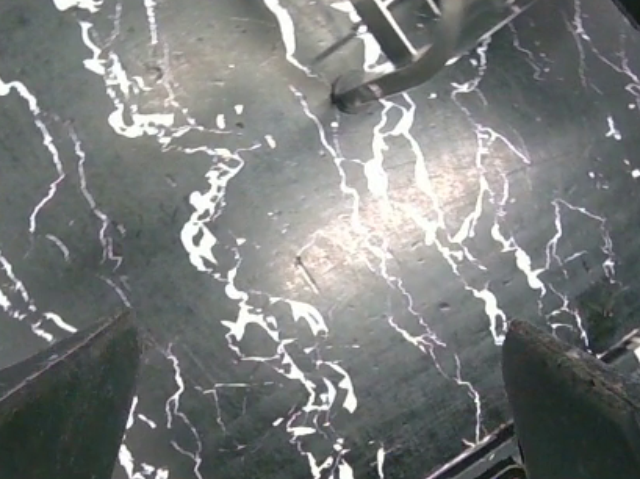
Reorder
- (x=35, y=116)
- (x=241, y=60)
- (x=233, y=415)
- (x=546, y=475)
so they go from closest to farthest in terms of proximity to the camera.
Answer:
(x=546, y=475) → (x=35, y=116) → (x=241, y=60) → (x=233, y=415)

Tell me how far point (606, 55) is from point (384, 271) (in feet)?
0.63

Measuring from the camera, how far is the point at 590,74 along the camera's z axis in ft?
1.24

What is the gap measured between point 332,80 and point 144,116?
4.03 inches

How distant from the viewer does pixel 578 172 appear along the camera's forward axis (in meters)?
0.38

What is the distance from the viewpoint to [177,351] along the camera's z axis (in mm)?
337

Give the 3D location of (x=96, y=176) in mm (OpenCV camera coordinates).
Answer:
(-115, -32, 316)

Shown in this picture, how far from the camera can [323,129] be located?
1.121 ft

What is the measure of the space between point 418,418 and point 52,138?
0.26 m

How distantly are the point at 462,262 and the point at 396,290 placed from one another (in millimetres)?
45

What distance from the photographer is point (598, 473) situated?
0.310 feet

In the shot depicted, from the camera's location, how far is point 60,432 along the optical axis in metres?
0.11

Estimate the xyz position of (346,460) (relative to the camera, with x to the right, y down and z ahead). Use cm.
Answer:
(1.6, 13.5, 37.0)

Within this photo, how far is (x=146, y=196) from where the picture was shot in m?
0.32

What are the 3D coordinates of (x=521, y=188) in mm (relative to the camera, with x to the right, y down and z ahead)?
(124, -31, 376)

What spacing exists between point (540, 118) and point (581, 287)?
0.11m

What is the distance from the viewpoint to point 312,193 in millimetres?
345

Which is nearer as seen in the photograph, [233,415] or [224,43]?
[224,43]

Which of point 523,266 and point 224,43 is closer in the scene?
point 224,43

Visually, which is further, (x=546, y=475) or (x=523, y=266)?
(x=523, y=266)

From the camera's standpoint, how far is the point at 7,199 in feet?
1.01

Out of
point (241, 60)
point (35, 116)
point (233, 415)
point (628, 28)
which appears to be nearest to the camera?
point (35, 116)

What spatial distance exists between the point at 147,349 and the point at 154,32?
16.7 centimetres
